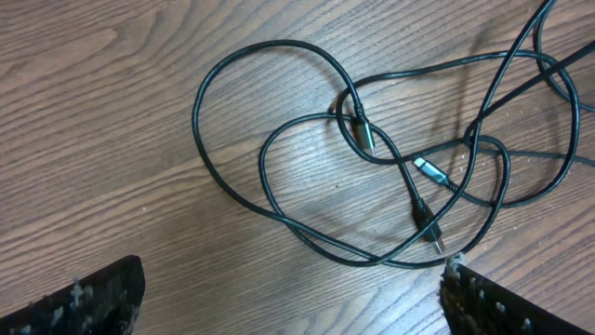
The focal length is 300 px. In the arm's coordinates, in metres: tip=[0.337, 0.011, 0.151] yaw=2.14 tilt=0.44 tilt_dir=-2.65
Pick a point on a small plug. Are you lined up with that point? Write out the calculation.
Small plug: at (422, 213)
Where the gripper would land: (290, 204)
Gap right in the image ≈ 0.109 m
Gap up in the image ≈ -0.007 m
Image right, in the arm's axes = (cos(yaw), sin(yaw)) = (cos(2.14), sin(2.14)) = (-0.539, 0.842)
Image up, in the arm's axes = (-sin(yaw), cos(yaw)) = (-0.842, -0.539)
Move = gap right · image right + gap up · image up = 0.109 · (-0.539, 0.842) + (-0.007) · (-0.842, -0.539) = (-0.053, 0.096) m
New position = tip + move = (0.337, 0.011) + (-0.053, 0.096) = (0.284, 0.107) m
Length of the move = √((-0.053)² + 0.096²) = 0.110 m
Lined up (within 0.02 m)? 0.110 ≥ 0.02, so no
